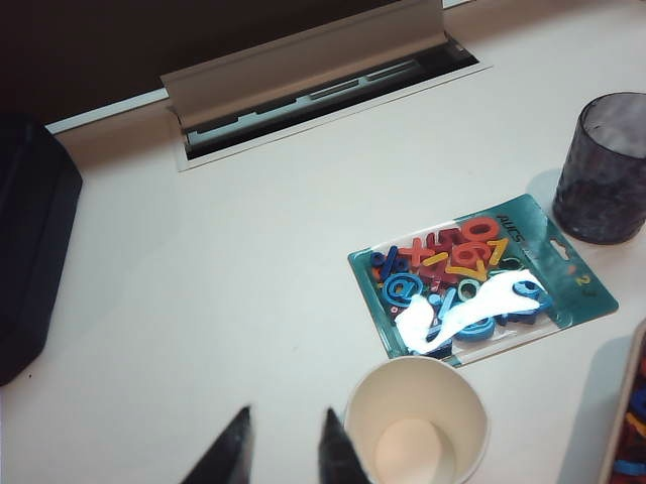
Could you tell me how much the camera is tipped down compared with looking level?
51°
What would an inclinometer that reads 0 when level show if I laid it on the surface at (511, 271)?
6°
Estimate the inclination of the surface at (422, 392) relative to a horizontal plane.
84°
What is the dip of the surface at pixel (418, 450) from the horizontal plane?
2°
